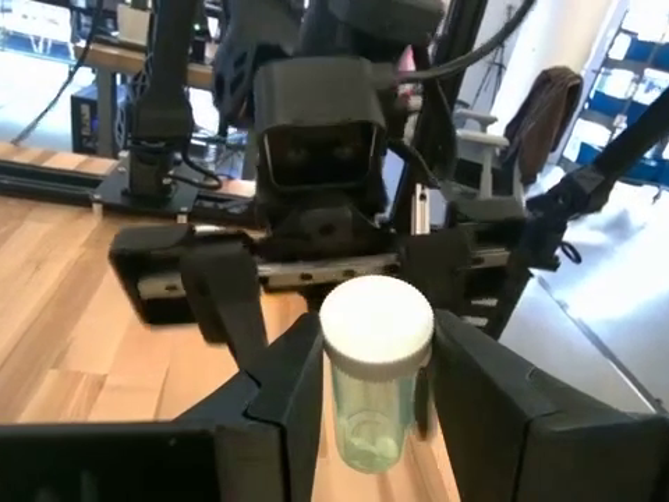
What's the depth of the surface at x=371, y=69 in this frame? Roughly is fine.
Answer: Along the camera's viewing axis, the surface at x=371, y=69 is 18cm out.
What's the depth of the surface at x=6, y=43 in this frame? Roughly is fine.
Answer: Along the camera's viewing axis, the surface at x=6, y=43 is 347cm out.
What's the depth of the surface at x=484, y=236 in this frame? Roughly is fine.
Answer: Along the camera's viewing axis, the surface at x=484, y=236 is 19cm out.
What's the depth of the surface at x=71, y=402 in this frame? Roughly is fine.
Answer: Along the camera's viewing axis, the surface at x=71, y=402 is 33cm out.
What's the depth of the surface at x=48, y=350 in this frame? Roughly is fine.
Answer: Along the camera's viewing axis, the surface at x=48, y=350 is 37cm out.
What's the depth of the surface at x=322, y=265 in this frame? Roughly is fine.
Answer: Along the camera's viewing axis, the surface at x=322, y=265 is 20cm out.
